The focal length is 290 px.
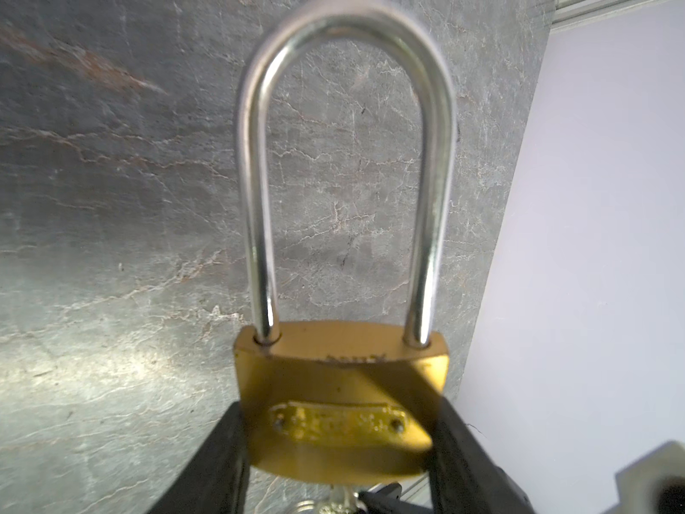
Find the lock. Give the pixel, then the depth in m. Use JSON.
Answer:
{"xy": [339, 386], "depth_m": 0.076}

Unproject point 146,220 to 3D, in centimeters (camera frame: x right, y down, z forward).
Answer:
(-9.9, -1.7, 14.1)

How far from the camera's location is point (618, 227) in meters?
0.445

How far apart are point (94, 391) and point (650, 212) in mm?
644

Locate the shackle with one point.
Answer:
[257,178]

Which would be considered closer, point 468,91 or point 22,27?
point 22,27

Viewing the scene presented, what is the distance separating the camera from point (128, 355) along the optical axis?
14.7 cm

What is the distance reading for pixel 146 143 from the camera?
0.135 meters

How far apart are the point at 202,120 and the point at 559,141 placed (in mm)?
570

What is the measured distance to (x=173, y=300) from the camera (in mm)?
157

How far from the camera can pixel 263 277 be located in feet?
0.243

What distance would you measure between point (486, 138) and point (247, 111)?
41.4cm

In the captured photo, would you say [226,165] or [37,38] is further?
[226,165]

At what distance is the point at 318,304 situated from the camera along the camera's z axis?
0.235m

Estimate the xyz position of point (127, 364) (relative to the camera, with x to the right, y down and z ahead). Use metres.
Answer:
(-0.112, 0.052, 0.147)

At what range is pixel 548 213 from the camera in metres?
0.493

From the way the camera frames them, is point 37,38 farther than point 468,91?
No

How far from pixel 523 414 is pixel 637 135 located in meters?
0.439

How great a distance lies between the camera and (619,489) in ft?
0.360
